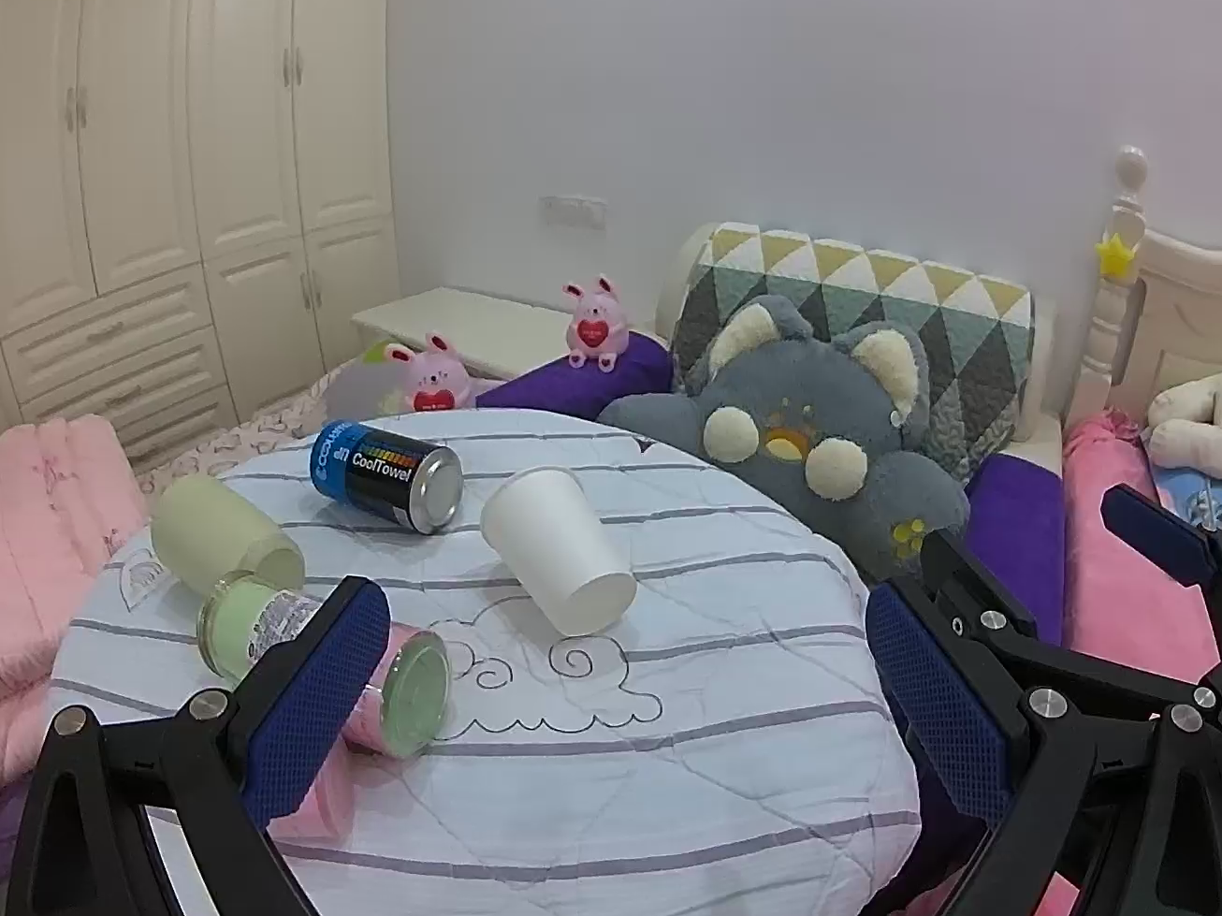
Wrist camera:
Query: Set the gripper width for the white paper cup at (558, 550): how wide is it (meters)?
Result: Approximately 0.059 m.
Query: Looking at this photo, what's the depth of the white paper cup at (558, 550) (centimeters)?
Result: The depth is 31.1 cm.
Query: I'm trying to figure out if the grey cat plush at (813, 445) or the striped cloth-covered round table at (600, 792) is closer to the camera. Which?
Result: It's the striped cloth-covered round table.
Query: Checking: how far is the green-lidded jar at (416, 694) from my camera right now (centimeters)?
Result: 23.8 cm or so.
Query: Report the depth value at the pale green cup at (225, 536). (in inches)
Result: Looks like 11.4 in.
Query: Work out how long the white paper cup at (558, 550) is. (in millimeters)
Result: 106 mm end to end.
